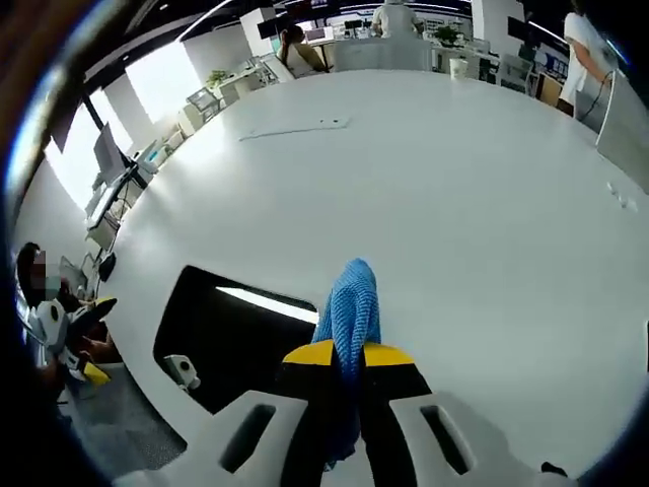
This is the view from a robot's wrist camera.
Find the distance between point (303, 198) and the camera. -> 28 cm
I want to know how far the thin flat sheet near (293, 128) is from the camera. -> 42 cm
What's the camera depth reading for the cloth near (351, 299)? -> 10 cm
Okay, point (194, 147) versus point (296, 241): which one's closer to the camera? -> point (296, 241)
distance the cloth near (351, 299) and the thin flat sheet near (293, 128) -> 44 cm
